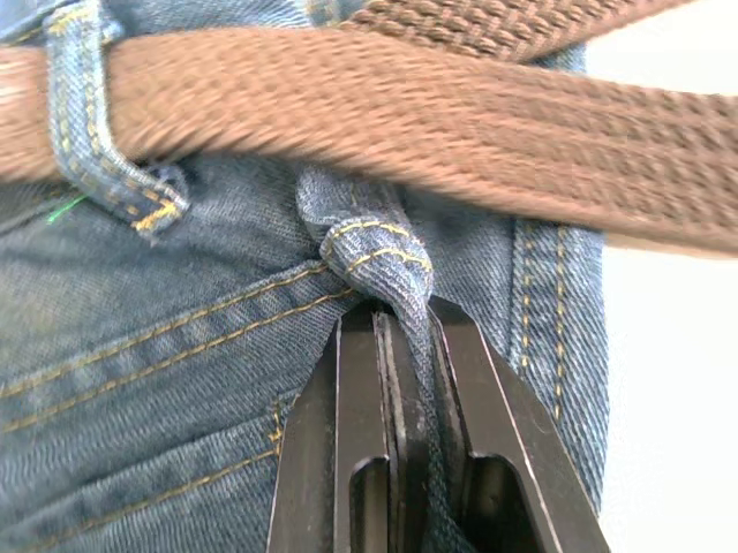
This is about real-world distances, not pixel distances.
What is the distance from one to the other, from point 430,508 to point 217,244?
0.226ft

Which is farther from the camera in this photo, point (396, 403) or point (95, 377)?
point (95, 377)

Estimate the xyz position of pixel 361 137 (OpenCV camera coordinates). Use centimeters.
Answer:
(-0.1, -2.6, 8.9)

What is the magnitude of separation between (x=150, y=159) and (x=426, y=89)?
60 mm

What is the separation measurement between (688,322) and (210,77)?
11.2 centimetres

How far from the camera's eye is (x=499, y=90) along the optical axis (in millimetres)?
92

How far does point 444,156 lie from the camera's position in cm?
8.9

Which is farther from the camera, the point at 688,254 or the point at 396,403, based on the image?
the point at 688,254

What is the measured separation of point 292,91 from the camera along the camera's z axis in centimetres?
9.1

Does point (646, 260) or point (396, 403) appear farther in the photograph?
point (646, 260)

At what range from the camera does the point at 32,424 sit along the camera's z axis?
0.097m

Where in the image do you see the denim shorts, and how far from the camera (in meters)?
(174,380), 0.097 meters

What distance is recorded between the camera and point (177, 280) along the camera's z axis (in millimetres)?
103

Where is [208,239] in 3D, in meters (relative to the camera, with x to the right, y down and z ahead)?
(-0.036, -0.007, 0.102)

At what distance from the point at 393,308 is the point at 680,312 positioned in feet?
0.208

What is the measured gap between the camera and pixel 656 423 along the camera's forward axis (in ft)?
0.288

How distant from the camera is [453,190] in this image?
0.089 meters

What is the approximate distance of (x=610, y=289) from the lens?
0.092 metres
